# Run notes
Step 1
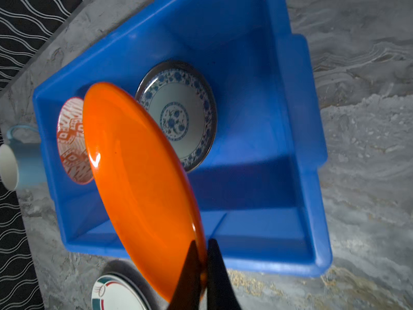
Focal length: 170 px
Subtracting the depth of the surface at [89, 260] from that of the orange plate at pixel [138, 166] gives -294 millimeters.
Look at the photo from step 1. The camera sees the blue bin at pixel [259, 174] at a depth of 233 millimeters.
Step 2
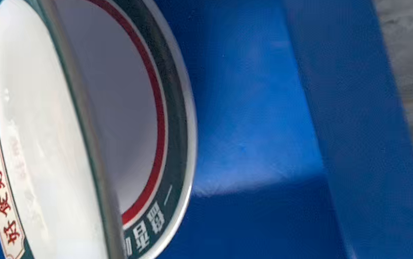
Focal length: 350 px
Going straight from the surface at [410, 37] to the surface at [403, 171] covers 102 millimeters.
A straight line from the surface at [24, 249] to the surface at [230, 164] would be 123 millimeters long.
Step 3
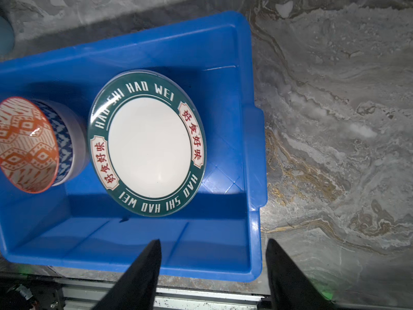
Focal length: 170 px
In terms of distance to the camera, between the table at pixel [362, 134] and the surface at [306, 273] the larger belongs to the surface at [306, 273].
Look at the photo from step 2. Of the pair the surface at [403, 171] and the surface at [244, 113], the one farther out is the surface at [244, 113].
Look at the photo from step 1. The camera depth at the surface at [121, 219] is 164 millimeters.
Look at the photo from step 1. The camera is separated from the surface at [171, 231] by 132 millimeters.
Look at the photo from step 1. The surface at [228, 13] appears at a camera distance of 179 millimeters.
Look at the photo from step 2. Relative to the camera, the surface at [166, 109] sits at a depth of 170 millimeters.
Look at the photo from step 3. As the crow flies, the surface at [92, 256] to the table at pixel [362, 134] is 387 millimeters.
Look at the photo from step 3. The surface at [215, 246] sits 222 millimeters from the camera.
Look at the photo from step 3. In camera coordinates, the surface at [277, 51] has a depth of 226 millimeters.
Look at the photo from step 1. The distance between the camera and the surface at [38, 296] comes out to 602 millimeters.
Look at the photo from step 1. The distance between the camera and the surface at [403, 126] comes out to 175 millimeters.
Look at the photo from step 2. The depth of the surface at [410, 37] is 176 millimeters.
